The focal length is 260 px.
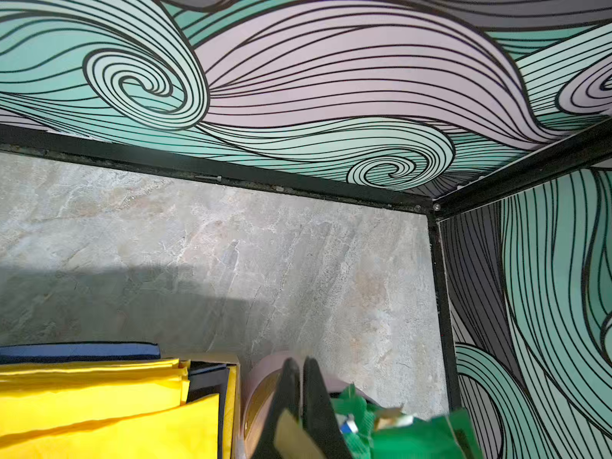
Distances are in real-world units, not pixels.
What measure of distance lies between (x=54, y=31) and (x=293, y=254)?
12.07 inches

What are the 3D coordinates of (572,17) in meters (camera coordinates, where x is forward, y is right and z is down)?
(0.195, 0.198, -0.148)

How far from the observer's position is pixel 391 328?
37.7cm

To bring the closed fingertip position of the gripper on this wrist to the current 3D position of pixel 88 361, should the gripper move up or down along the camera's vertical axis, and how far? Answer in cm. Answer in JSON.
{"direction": "down", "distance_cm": 5.2}

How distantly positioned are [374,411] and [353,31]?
246 millimetres

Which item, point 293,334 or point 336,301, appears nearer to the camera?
point 293,334

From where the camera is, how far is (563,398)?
325mm

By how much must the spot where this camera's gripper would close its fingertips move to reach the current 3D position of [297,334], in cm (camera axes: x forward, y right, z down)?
(23.7, -0.7, 7.6)

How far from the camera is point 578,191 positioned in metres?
0.326

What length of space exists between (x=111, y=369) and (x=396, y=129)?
0.368m

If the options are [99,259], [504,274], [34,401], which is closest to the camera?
[34,401]

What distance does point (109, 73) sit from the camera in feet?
0.799

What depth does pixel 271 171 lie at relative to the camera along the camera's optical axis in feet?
1.305

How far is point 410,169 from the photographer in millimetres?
409

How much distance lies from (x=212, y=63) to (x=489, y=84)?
0.266m

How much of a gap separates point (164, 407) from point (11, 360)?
0.387 feet

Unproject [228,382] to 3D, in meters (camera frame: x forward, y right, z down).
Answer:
(0.256, -0.077, 0.142)

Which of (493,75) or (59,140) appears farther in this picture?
(59,140)

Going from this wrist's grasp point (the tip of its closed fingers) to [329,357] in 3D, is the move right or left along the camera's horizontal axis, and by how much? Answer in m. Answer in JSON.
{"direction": "right", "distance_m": 0.034}

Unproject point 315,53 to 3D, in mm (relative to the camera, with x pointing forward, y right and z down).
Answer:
(227, 8, -146)

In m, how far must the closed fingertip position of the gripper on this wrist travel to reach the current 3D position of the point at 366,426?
0.052

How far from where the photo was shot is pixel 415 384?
1.210 ft

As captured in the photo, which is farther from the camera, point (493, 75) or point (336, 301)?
point (336, 301)

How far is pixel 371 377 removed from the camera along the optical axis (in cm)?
35.0

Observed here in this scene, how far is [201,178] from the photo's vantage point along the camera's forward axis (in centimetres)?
35.3

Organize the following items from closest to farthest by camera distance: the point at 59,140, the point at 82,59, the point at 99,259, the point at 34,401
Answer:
the point at 34,401
the point at 82,59
the point at 99,259
the point at 59,140

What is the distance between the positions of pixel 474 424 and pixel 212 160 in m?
0.560
